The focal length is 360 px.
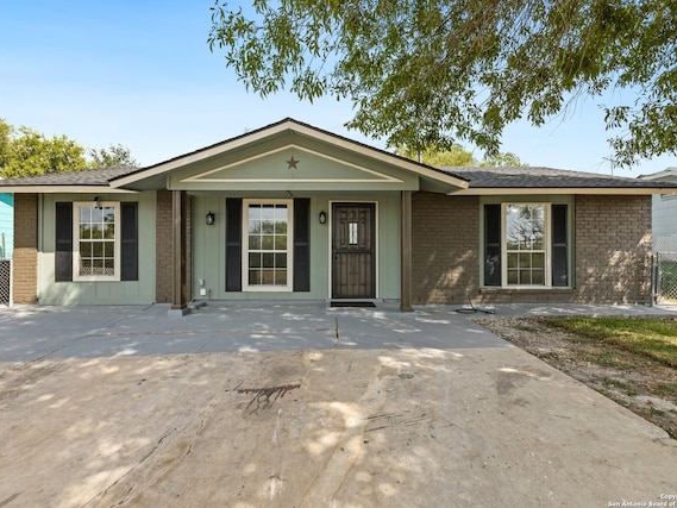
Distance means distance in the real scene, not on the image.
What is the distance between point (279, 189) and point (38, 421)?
16.5 feet

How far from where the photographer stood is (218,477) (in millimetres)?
2224

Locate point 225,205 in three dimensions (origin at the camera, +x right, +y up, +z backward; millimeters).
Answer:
(-2646, 1143, -8302)

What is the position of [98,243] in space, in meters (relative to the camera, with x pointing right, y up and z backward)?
(-5.61, 0.25, -8.22)

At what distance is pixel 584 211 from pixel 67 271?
1213 cm

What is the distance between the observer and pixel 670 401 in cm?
338

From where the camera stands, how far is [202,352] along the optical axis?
4.74 meters

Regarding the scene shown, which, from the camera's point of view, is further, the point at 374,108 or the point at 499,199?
the point at 499,199

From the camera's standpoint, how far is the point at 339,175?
698 centimetres

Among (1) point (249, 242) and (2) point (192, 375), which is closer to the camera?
(2) point (192, 375)

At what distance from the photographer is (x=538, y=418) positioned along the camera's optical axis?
3.02 metres

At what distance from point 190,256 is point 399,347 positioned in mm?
5521

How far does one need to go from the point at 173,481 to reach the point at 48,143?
31556mm

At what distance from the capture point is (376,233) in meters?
8.42

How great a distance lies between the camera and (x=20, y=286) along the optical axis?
8043mm

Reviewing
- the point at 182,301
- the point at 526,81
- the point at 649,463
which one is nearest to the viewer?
the point at 649,463

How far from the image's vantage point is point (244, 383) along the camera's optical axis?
12.2 feet

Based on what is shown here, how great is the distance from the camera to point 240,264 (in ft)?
27.3

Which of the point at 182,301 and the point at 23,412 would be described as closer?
the point at 23,412

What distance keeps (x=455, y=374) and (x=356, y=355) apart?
4.09ft

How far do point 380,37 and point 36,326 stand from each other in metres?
7.60

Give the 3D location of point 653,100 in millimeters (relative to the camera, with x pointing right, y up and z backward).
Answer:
(5084, 2480, -5912)

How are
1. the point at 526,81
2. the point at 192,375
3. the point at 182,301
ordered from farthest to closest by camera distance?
the point at 182,301, the point at 526,81, the point at 192,375
